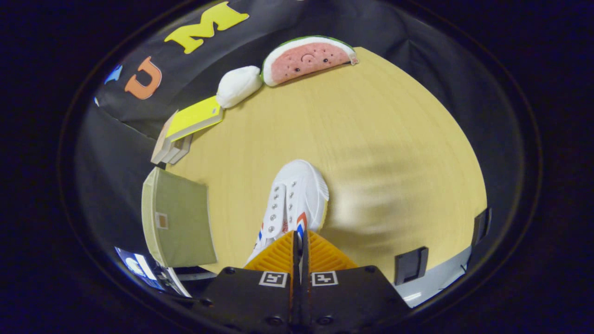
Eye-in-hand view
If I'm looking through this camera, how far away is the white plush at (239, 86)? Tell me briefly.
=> I'd estimate 35.9 cm.
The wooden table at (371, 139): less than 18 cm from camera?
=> No
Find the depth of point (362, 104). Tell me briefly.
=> I'd estimate 26.9 cm.
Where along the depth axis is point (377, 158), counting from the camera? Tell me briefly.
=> It's roughly 22.2 cm from the lens.
